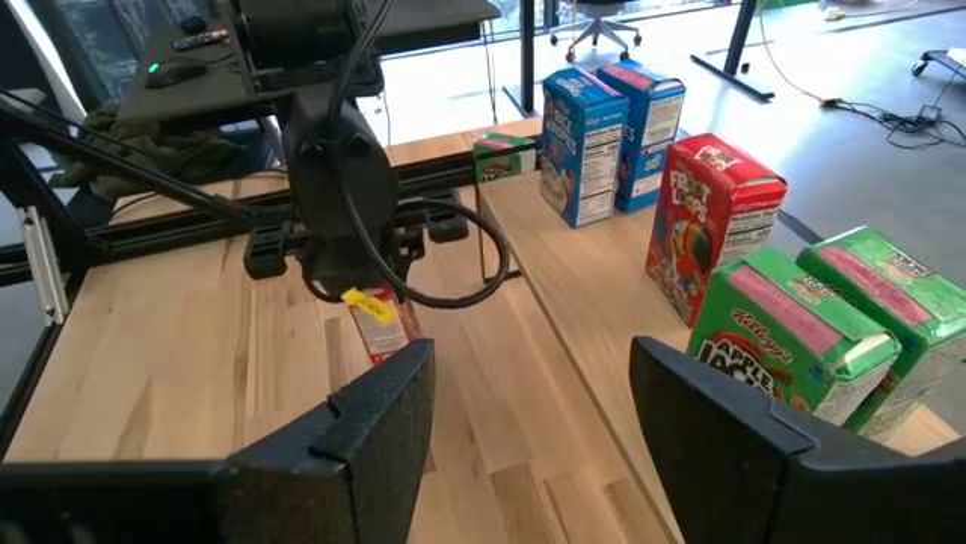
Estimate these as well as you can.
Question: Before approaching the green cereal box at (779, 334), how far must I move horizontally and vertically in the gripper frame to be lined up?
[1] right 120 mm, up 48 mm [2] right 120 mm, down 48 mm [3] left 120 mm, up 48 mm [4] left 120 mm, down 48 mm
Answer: [2]

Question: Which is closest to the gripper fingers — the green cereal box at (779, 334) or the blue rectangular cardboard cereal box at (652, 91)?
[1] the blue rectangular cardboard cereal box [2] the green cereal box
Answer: [2]

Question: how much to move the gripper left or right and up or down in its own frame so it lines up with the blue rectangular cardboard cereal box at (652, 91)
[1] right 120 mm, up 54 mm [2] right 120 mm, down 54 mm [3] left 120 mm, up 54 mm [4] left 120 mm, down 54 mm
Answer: [1]

